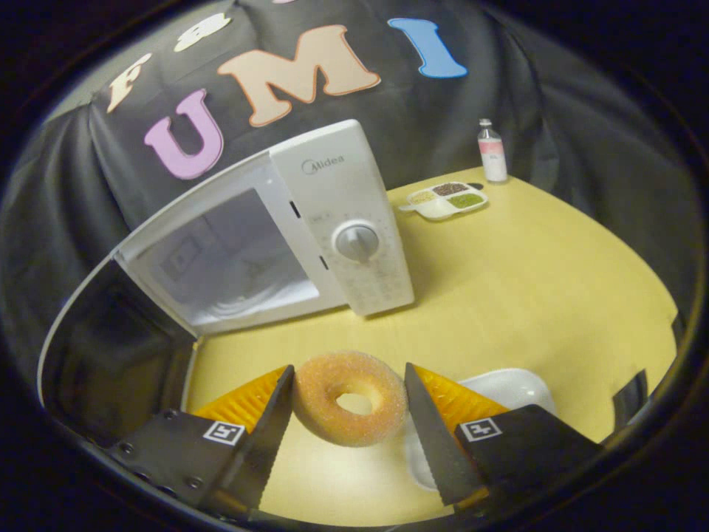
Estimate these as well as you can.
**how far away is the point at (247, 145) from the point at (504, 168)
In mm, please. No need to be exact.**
About 689 millimetres.

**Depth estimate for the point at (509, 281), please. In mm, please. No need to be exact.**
About 281 millimetres.

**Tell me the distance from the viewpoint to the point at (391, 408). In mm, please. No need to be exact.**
About 107 millimetres.

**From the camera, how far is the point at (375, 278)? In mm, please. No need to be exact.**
About 267 millimetres.

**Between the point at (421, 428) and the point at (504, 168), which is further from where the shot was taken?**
The point at (504, 168).

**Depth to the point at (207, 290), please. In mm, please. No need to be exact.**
About 341 millimetres.

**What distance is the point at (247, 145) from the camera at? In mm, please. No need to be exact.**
About 530 millimetres.

